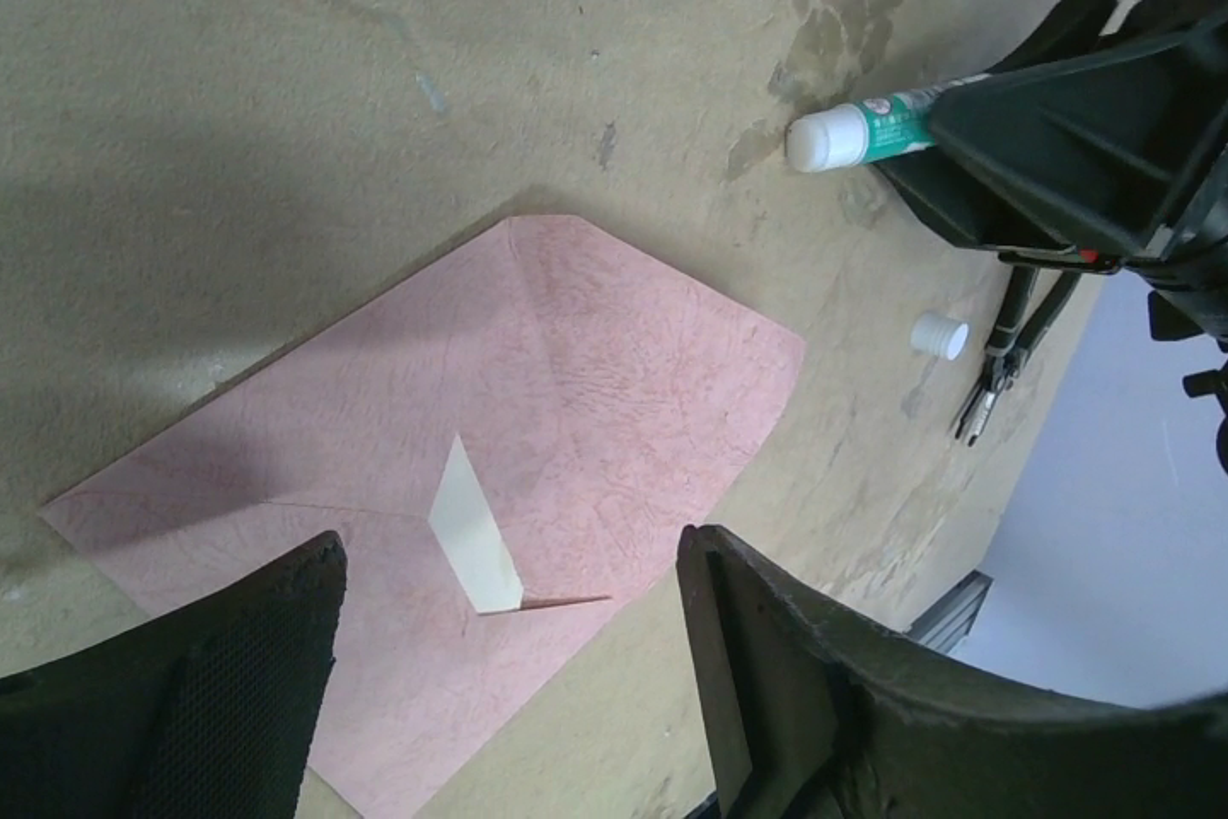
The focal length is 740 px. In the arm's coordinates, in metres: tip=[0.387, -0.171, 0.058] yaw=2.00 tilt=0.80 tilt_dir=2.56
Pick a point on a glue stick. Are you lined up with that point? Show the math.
Glue stick: pixel (862, 132)
Going straight down, the gripper lands at: (405, 452)
Error right in the picture ~ 0.160 m
Error up in the picture ~ 0.068 m
Picture right, in the arm's axes = (cos(yaw), sin(yaw)) = (cos(2.00), sin(2.00)) = (-0.416, 0.909)
Picture up, in the arm's axes = (-sin(yaw), cos(yaw)) = (-0.909, -0.416)
Move = error right * picture right + error up * picture up = 0.160 * (-0.416, 0.909) + 0.068 * (-0.909, -0.416) = (-0.128, 0.117) m
New position = tip + move = (0.387, -0.171) + (-0.128, 0.117) = (0.259, -0.054) m
Length of the move = sqrt((-0.128)**2 + 0.117**2) = 0.173 m
Lined up (within 0.02 m)? 0.173 >= 0.02, so no
